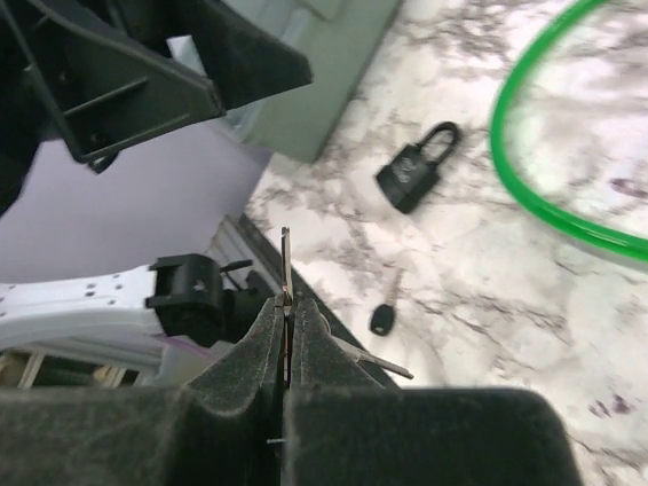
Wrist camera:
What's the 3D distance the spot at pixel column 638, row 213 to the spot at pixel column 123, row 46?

29.8 cm.

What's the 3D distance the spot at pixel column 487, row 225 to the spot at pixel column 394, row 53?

28.9 cm.

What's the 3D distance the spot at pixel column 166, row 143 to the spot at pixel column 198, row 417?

73.0 cm.

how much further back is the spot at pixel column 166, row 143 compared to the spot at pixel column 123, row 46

51.7 cm.

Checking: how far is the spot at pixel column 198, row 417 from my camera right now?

4.0 cm.

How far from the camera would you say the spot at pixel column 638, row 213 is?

27.4 cm.

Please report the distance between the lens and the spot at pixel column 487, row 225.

35.9 cm.

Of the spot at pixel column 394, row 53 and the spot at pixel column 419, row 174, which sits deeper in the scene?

The spot at pixel column 394, row 53.

